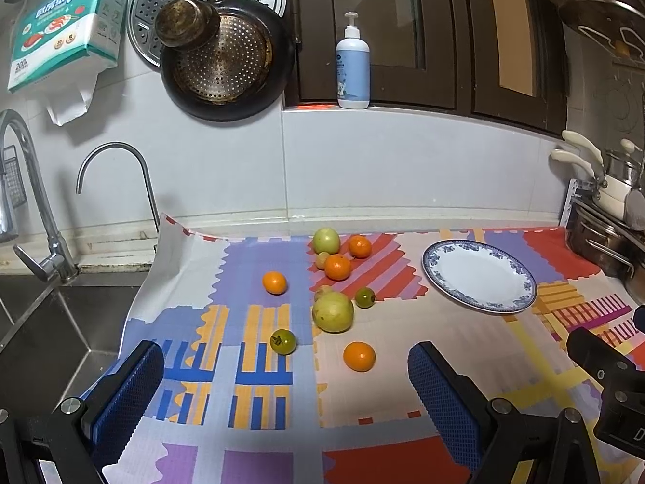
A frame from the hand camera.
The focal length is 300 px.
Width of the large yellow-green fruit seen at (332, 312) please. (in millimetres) My estimate is 51 mm.
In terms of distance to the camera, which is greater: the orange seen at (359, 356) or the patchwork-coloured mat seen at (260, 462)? Probably the orange.
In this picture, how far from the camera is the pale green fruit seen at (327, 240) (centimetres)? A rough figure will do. It's about 50 cm away.
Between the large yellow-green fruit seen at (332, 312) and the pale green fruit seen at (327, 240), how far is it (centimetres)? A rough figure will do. ~19 cm
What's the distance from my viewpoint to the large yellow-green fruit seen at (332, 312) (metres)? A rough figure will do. Roughly 0.33 m.
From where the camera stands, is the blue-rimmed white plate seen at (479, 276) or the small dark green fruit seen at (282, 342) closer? It's the small dark green fruit.
